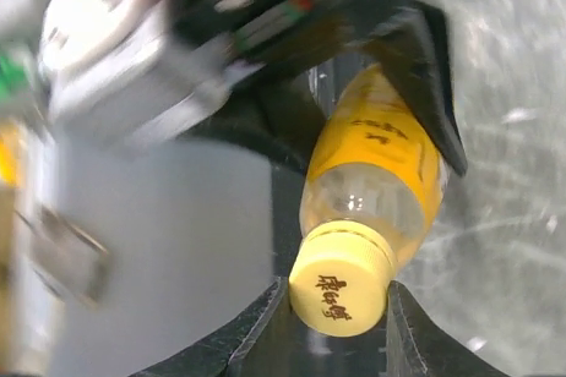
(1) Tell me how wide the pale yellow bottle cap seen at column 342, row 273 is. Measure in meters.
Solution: About 0.027 m
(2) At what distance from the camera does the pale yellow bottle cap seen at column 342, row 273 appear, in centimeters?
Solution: About 13.5 cm
